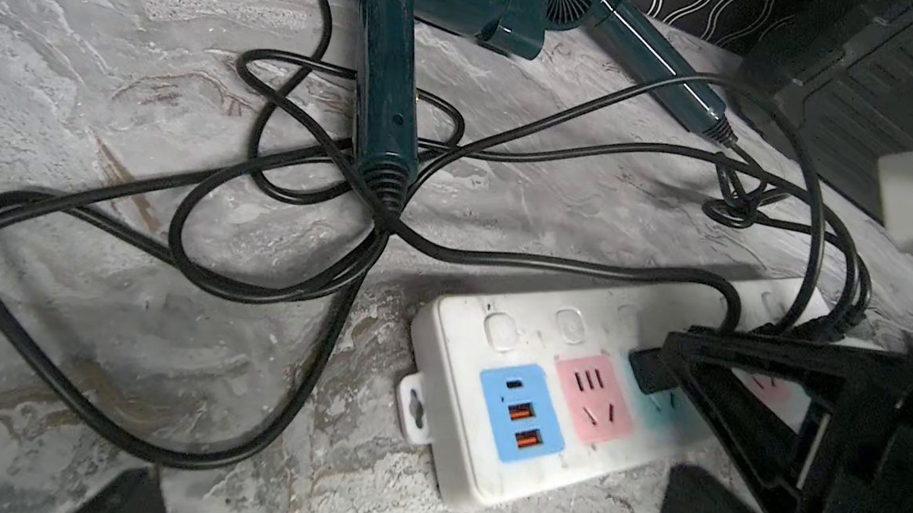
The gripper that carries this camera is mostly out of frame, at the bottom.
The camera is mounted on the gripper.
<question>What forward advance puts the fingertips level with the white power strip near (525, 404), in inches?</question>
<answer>4.0 in</answer>
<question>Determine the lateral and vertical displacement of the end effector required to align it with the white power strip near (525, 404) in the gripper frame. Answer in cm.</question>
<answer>4.6 cm right and 8.6 cm down</answer>
